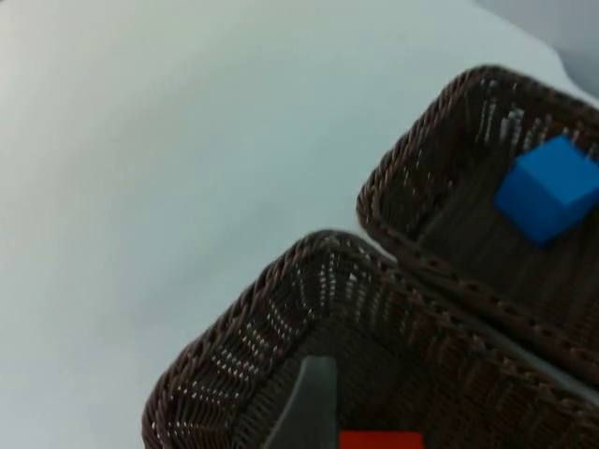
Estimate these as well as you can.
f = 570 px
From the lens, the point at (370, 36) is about 586 millimetres away.
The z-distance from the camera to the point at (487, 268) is 428 millimetres.
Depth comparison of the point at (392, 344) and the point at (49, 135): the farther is the point at (49, 135).
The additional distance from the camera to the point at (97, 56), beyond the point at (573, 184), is 188 millimetres.
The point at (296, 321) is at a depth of 411 millimetres.
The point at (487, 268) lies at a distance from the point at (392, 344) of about 93 millimetres.
